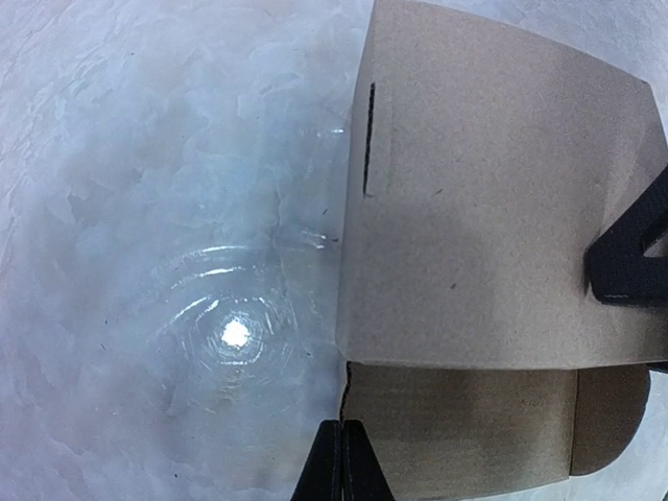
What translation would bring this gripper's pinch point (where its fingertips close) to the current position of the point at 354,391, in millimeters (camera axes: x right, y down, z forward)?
(6, -1, 30)

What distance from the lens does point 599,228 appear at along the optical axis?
79 mm

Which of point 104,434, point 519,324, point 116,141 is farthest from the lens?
point 116,141

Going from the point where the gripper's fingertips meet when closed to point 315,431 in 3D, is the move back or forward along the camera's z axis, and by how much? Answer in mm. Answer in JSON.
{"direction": "forward", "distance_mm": 31}

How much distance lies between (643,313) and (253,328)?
129mm

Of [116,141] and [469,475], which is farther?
[116,141]

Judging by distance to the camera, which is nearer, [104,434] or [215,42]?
[104,434]

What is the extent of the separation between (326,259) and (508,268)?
0.244ft

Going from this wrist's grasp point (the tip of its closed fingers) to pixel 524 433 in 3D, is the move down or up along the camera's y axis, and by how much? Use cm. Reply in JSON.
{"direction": "down", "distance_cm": 2.3}

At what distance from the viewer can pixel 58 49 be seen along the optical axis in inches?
5.94

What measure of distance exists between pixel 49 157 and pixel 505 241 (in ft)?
0.64

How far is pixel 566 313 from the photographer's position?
0.07 metres

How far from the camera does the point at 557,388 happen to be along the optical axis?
126 mm

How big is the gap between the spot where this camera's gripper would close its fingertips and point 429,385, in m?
0.04

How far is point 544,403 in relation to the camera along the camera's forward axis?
0.411ft

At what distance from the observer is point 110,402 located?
0.12 metres

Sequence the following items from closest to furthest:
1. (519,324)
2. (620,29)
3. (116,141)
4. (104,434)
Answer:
(519,324) → (104,434) → (116,141) → (620,29)

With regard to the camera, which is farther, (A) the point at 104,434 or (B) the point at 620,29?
(B) the point at 620,29

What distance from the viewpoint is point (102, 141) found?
142 mm

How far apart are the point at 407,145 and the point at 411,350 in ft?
0.14

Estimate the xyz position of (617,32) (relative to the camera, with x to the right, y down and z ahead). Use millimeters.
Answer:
(209, -162, 181)

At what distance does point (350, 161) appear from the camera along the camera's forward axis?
5.65 inches

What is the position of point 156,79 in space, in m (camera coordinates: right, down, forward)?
(-0.085, -0.082, 0.149)

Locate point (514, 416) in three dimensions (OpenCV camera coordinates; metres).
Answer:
(0.071, 0.065, 0.124)

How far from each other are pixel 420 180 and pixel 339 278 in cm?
6.6

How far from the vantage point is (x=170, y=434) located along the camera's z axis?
0.398ft

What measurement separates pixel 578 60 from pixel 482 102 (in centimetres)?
4.7
